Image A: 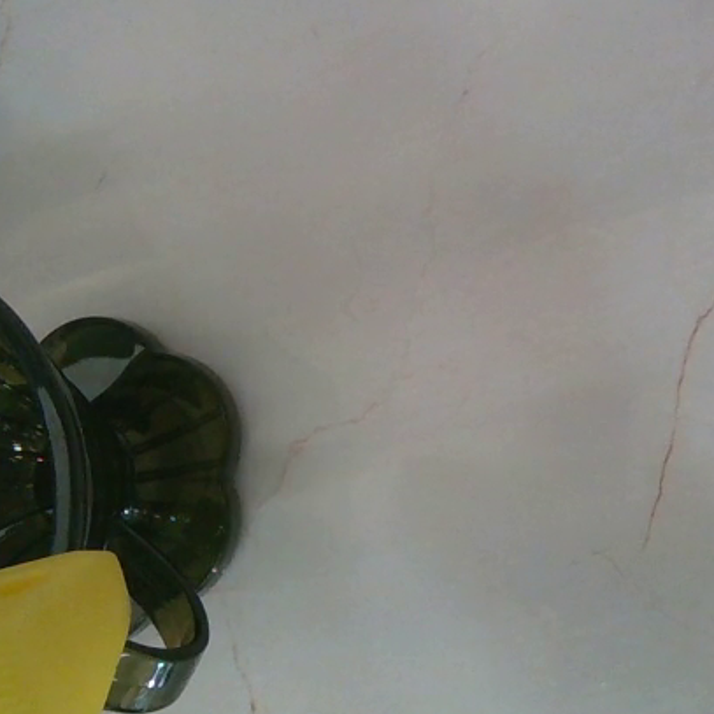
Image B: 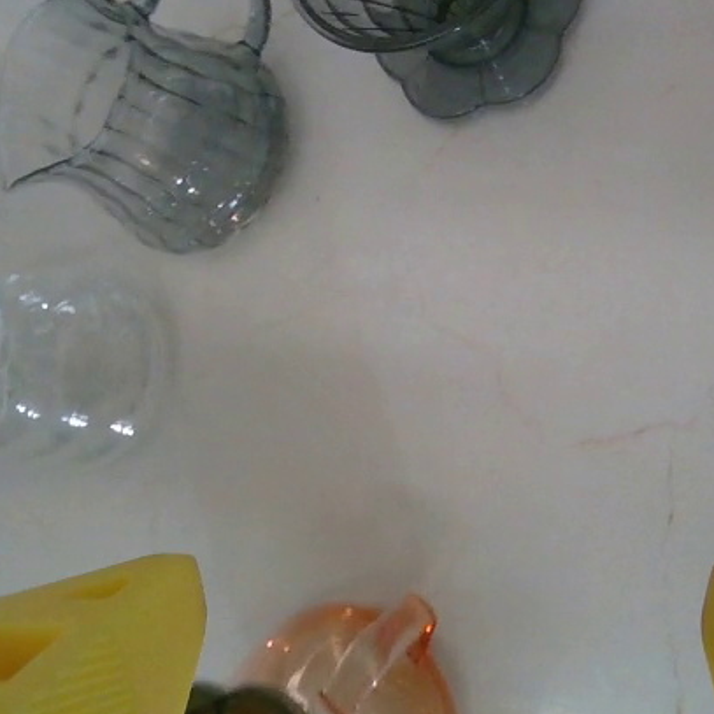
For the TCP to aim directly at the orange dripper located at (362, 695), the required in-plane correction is 3.0 centimetres left and 13.6 centimetres down.
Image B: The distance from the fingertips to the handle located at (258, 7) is 30.8 centimetres.
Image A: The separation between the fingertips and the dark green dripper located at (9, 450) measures 15.9 centimetres.
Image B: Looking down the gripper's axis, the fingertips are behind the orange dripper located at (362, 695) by 8.3 centimetres.
